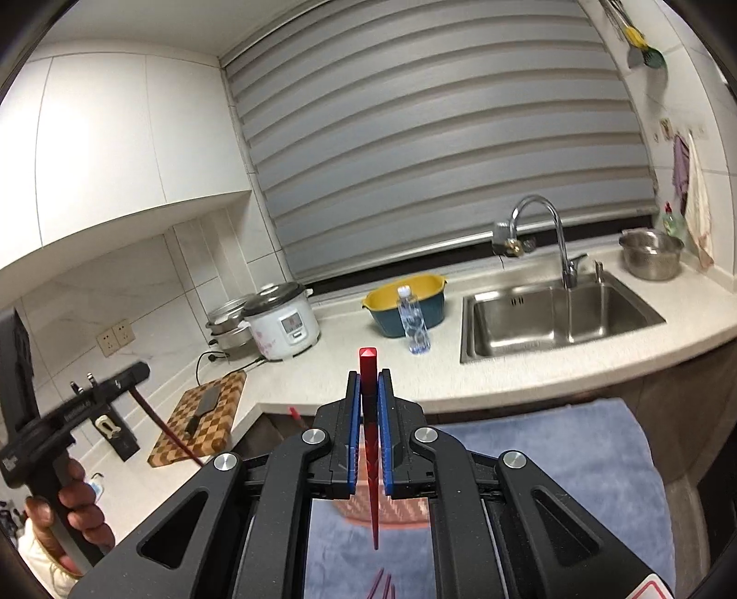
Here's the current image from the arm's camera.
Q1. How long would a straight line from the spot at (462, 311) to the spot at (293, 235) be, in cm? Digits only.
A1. 78.4

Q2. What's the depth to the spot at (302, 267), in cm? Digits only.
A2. 125.2

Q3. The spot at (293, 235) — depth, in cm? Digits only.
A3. 119.7

